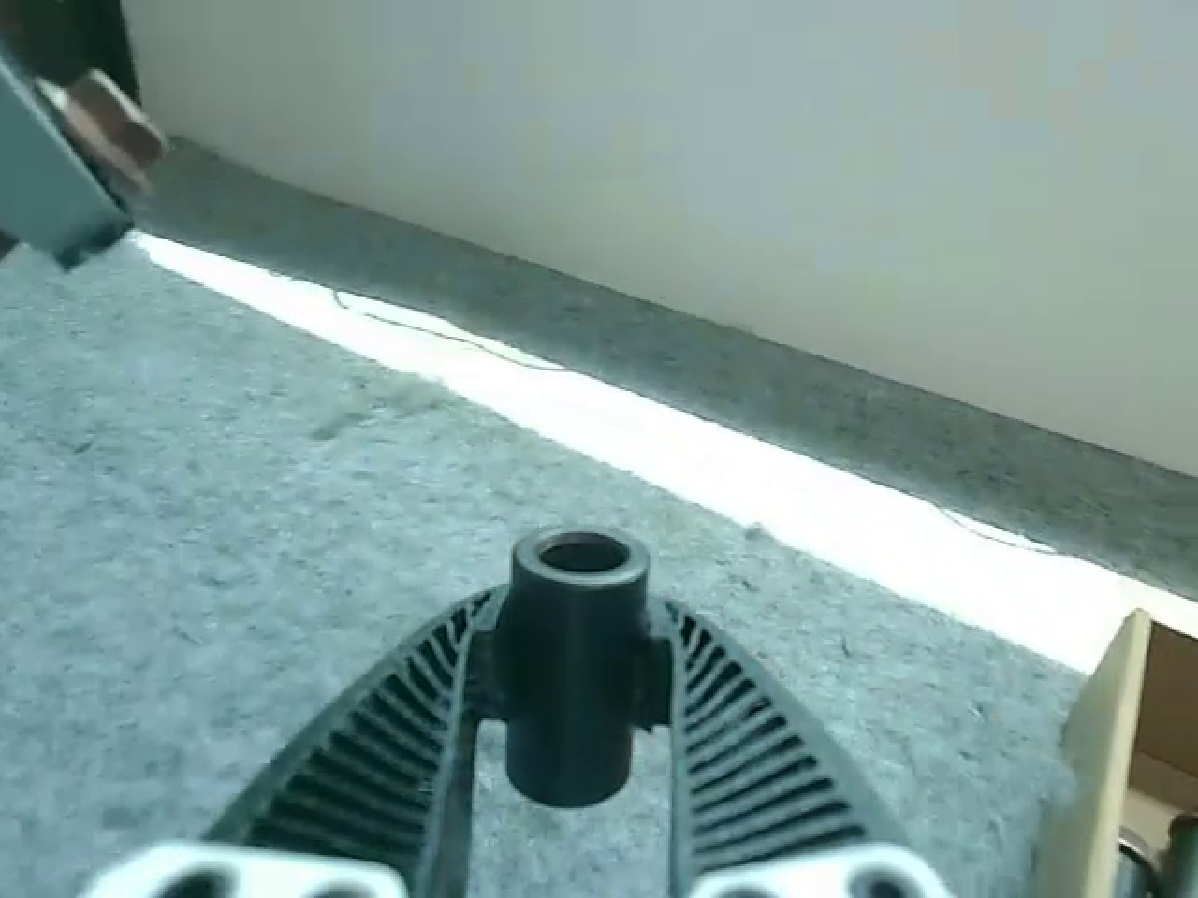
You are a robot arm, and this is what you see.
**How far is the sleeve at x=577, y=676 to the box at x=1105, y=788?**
I'd say 15.5 centimetres.

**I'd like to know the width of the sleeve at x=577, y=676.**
I'd estimate 2.1 centimetres.

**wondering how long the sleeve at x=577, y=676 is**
It comes to about 3.9 centimetres.

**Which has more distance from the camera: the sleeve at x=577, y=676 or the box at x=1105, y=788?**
The box, by depth.

